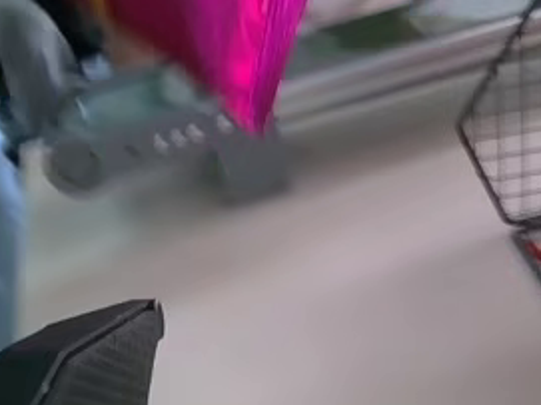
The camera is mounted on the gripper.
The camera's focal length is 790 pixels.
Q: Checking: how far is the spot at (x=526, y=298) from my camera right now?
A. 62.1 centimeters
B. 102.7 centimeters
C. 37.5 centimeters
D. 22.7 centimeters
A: C
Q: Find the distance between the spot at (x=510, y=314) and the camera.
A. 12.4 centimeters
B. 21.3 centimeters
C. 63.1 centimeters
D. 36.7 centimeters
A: D
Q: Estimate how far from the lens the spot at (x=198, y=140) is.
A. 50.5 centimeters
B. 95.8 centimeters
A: A
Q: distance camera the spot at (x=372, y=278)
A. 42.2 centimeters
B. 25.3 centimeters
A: A
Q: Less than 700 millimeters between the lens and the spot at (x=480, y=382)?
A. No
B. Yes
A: B
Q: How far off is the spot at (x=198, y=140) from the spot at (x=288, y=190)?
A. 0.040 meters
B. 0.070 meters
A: B
